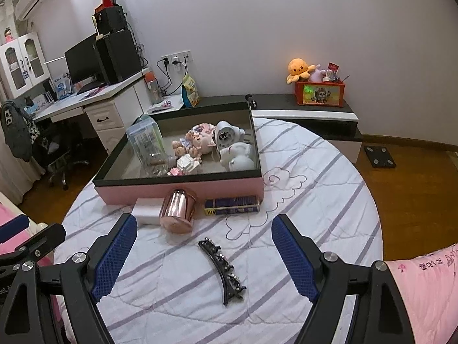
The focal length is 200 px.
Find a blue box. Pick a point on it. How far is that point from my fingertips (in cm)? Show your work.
Where the fingertips would meet: pixel (204, 219), depth: about 12.9 cm
Blue box: pixel (231, 205), depth: about 27.4 cm
Ahead = object depth - fingertip depth = 27.4 - 12.9 = 14.5 cm
Right of the fingertips: about 3.9 cm
Down from the fingertips: about 2.1 cm
Distance = sqrt(ahead^2 + right^2 + down^2) = sqrt(14.5^2 + 3.9^2 + 2.1^2) = 15.2 cm
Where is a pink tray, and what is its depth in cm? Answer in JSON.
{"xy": [233, 186], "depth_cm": 27.3}
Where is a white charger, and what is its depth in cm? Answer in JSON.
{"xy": [146, 212], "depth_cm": 28.6}
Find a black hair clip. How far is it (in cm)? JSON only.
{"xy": [222, 270], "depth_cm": 20.5}
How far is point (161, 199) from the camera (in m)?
0.30
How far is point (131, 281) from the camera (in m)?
0.22
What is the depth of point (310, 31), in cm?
97.2
